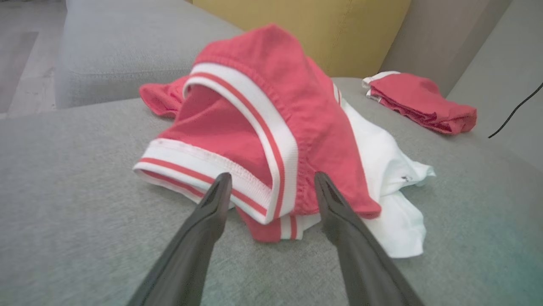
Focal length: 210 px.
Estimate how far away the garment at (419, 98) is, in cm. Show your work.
Real span ~ 18.7 cm
Edge pixels: (375, 75), (472, 127)
Span in the image = sqrt((472 - 375)**2 + (127 - 75)**2) = 110 px
Depth = focal length * real span / span in the image = 210 * 18.7 / 110 = 35.7 cm
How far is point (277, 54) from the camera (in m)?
0.124
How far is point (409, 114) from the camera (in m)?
0.326
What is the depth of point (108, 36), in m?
0.430
